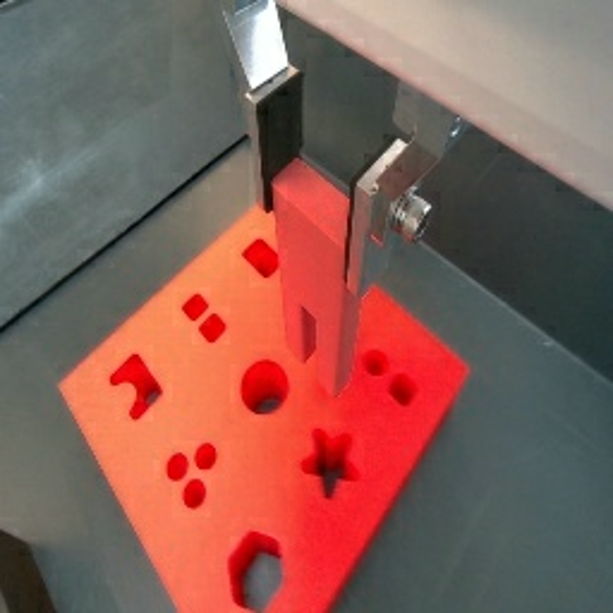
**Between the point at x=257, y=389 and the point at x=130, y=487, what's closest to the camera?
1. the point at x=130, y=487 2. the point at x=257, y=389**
1.

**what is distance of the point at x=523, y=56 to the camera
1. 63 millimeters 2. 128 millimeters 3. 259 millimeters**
1.

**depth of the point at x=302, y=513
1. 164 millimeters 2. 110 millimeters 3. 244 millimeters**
3.

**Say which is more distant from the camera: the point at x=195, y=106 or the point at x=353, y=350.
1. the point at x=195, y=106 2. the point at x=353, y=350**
1.

